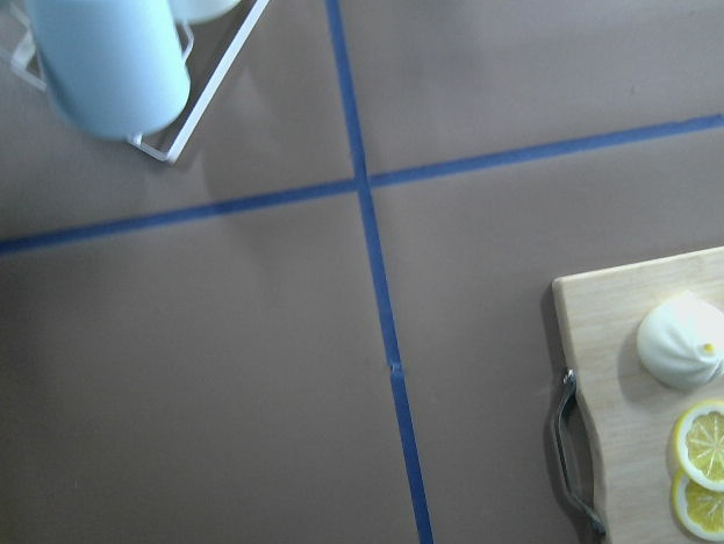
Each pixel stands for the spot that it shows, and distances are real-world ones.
### Estimate the distance that separates the spot at <93, 121> and the spot at <351, 403>. Answer in a sentence.
A straight line from the spot at <93, 121> to the spot at <351, 403> would be 0.241 m long.

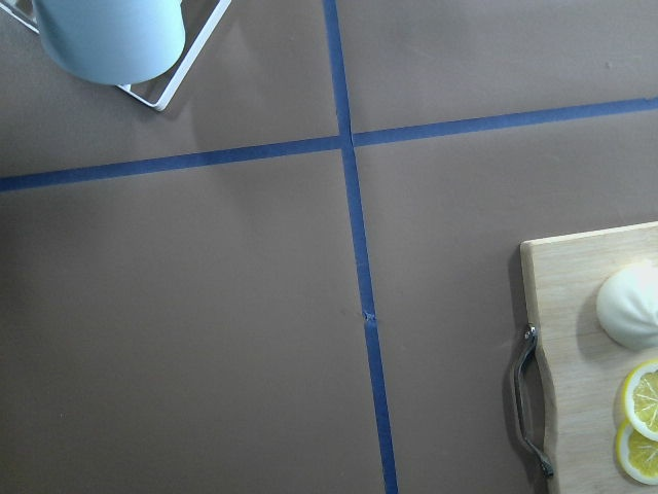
### Estimate the distance that separates the spot at <541, 407> and the spot at <594, 149>. Answer in a sentence.
A straight line from the spot at <541, 407> to the spot at <594, 149> would be 0.203 m long.

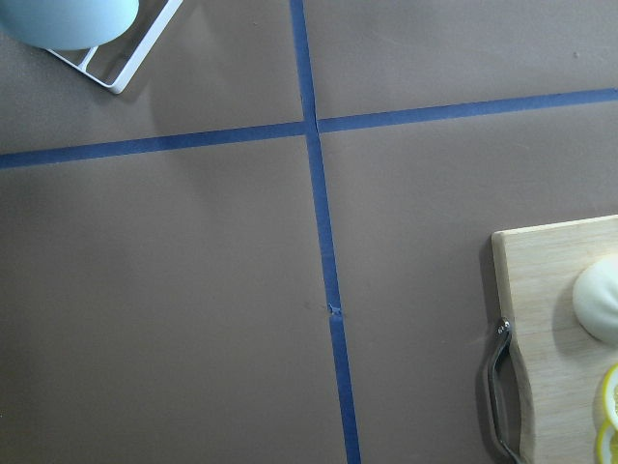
### Estimate the distance that separates the spot at <285, 195> and the spot at <246, 299>. Answer in a sentence.
A straight line from the spot at <285, 195> to the spot at <246, 299> would be 0.079 m long.

